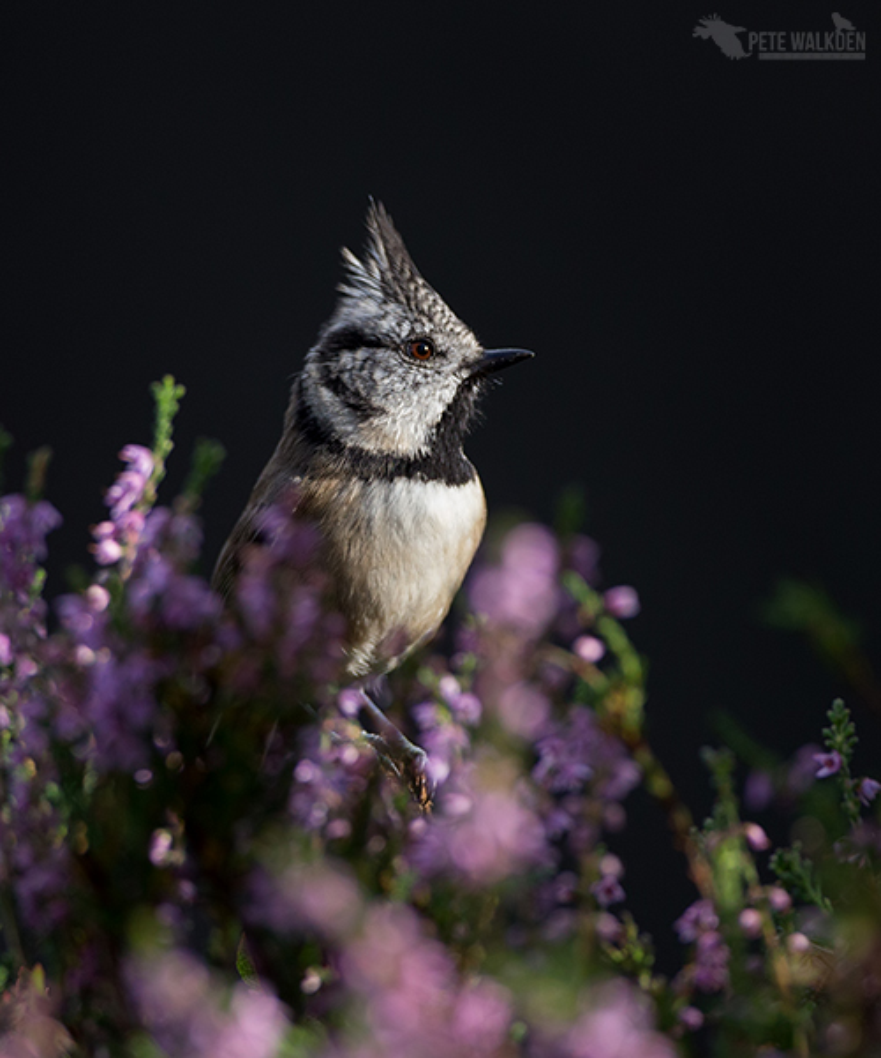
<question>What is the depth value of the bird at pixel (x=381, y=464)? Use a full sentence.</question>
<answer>In camera coordinates, the bird at pixel (x=381, y=464) has a depth of 29.1 centimeters.</answer>
